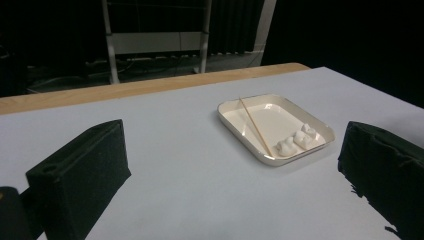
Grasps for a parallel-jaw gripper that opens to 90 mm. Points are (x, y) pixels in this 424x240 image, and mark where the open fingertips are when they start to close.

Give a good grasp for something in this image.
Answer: [[228, 148], [251, 138]]

